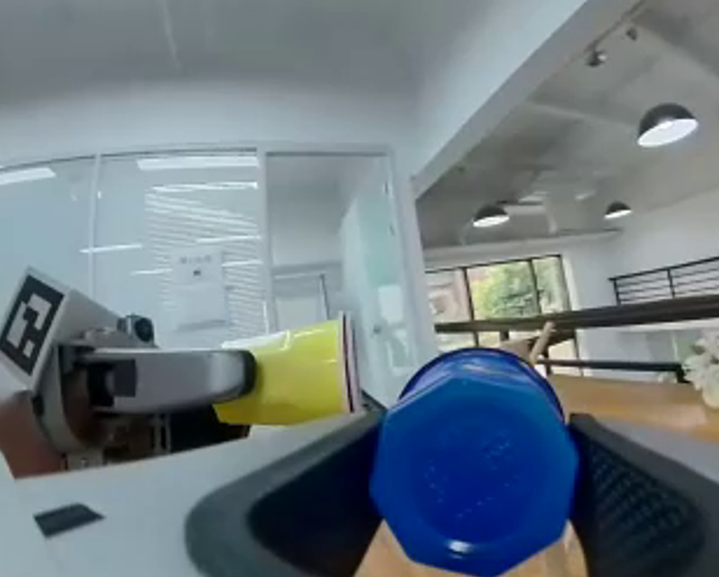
1. The surface at (377, 162) is how far from the surface at (685, 10) in centimeters?
about 372 centimeters
2. What's the z-distance of the surface at (372, 12) from the camera in centimeters?
about 253 centimeters
3. What's the distance from my viewpoint to the surface at (685, 10) in centimeters?
about 189 centimeters
4. Okay, the surface at (377, 162) versus the surface at (360, 223): which one's closer to the camera?
the surface at (377, 162)
5. depth from camera for the surface at (295, 24)
Give it in centimeters.
about 264 centimeters
